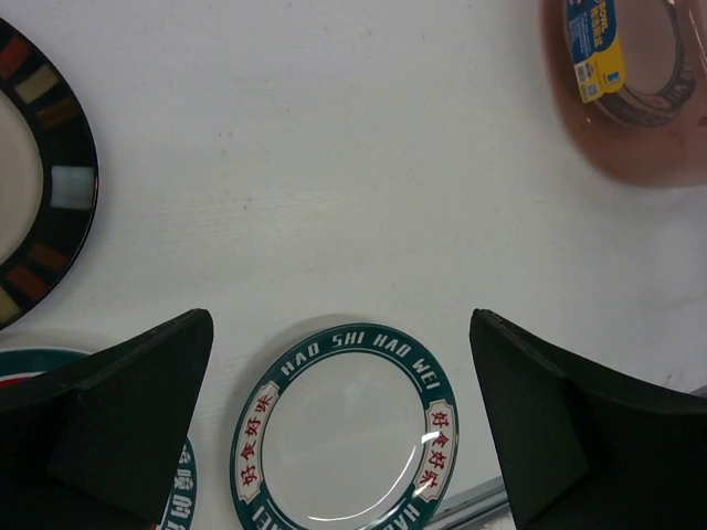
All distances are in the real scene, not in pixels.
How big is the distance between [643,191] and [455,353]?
34.9 cm

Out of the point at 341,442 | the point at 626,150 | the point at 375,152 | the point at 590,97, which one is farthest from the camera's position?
the point at 626,150

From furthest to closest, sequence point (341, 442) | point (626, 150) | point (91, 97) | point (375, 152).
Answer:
point (626, 150) > point (375, 152) > point (341, 442) > point (91, 97)

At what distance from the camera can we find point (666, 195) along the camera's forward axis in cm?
56.0

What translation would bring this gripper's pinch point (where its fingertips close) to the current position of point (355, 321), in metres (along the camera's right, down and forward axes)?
(0.005, 0.027, 0.217)

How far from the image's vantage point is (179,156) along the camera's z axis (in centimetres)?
31.3

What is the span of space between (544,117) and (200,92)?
35.8 centimetres

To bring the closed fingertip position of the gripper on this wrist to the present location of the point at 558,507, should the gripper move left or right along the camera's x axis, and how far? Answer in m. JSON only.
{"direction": "right", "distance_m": 0.047}

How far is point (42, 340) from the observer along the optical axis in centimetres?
27.4

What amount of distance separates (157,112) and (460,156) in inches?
10.58

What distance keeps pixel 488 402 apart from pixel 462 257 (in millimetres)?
297

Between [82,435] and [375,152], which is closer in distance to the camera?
[82,435]

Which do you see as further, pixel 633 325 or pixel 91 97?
pixel 633 325

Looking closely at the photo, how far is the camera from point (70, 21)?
28.8 cm

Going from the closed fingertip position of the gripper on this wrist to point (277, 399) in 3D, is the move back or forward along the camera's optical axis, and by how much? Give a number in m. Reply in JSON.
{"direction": "forward", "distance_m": 0.179}

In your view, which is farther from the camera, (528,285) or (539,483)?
(528,285)

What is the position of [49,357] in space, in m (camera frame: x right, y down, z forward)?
(-0.190, 0.054, 0.263)

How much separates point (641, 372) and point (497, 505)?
10.13 inches

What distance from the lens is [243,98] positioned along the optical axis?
33.5 centimetres

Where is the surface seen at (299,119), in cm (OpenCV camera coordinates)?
(-4.6, -12.4, 35.3)

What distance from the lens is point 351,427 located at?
35.7cm

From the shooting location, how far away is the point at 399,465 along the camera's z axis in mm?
373

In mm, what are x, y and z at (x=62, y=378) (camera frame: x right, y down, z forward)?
(-59, 22, 86)

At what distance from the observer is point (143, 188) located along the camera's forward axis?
30.2 centimetres

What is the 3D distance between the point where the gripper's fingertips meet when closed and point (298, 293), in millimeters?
202

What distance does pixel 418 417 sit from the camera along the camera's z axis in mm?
382

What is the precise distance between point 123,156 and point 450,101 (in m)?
0.29
